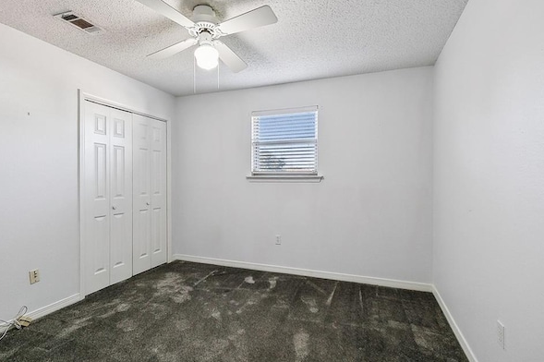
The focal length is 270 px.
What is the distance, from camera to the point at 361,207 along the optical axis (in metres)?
3.18

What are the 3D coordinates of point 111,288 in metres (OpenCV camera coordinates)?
(-1.82, 1.22, 2.98)

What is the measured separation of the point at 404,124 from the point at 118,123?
131 inches

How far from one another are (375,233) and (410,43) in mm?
1974

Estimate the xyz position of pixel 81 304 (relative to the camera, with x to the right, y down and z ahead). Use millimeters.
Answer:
(-1894, 1228, 2609)

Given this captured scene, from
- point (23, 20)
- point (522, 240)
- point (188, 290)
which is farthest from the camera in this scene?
point (188, 290)

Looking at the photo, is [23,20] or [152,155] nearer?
[23,20]

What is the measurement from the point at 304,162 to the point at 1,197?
294 centimetres

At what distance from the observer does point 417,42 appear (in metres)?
2.44

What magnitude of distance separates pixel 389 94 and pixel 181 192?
123 inches

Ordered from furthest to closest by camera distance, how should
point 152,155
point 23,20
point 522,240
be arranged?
point 152,155 → point 23,20 → point 522,240

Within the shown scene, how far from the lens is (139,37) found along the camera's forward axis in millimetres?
2333

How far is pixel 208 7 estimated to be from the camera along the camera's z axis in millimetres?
1859

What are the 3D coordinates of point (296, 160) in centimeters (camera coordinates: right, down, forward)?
(31, -27, 350)

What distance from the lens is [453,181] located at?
7.28ft

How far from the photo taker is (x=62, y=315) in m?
2.39

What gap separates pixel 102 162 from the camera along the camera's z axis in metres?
2.98

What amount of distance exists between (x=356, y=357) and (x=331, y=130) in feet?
7.74

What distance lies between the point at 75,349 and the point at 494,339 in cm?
271

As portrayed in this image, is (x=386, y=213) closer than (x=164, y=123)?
Yes

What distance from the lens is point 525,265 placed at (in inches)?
47.8

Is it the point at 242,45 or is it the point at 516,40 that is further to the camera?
the point at 242,45

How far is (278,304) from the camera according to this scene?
263 centimetres
